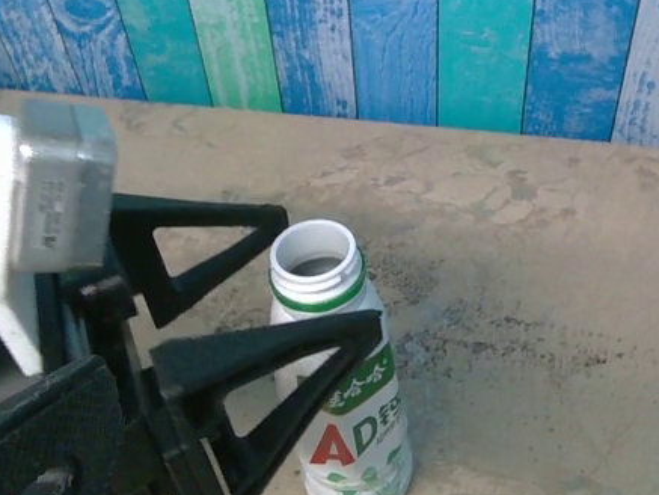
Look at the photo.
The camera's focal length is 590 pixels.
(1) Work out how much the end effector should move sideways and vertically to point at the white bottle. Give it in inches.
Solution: left by 0.9 / down by 7.1
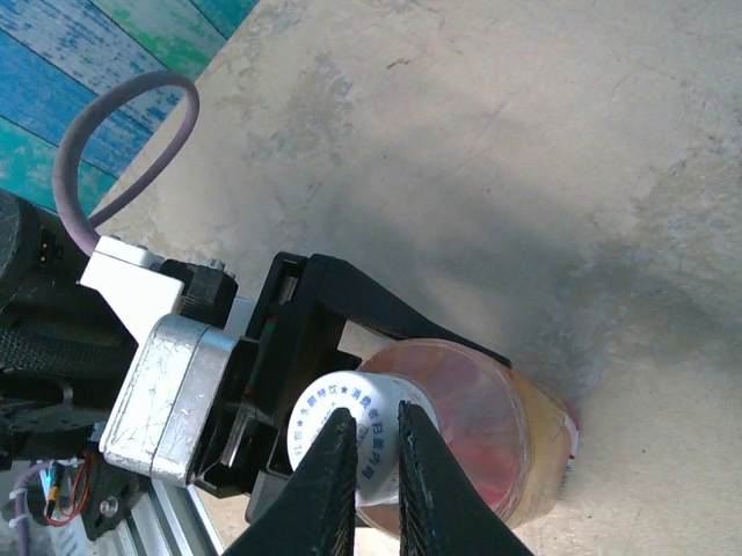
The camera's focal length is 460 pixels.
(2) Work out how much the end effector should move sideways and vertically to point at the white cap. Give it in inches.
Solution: left by 0.0 / up by 0.2
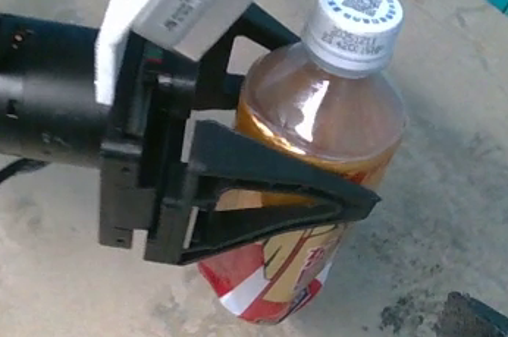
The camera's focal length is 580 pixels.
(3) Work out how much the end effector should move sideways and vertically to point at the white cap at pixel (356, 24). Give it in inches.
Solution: right by 1.9 / up by 0.7
